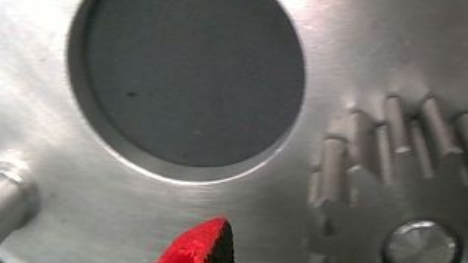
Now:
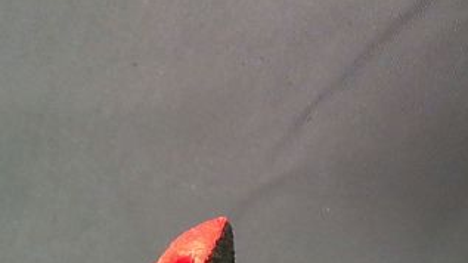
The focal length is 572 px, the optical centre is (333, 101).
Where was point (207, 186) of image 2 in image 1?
out of view
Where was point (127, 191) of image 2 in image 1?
out of view
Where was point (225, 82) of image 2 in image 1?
out of view
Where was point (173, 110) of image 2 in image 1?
out of view
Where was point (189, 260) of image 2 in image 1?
on the gripper
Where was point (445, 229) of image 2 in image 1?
out of view
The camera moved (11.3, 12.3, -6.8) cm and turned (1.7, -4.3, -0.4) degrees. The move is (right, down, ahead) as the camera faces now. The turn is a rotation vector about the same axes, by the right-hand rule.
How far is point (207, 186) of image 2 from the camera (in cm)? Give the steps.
Match in image 1: out of view, so can't triangulate
Depth ≈ 23.8 cm
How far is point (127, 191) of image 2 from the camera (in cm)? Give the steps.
Match in image 1: out of view, so can't triangulate
Depth ≈ 24.2 cm
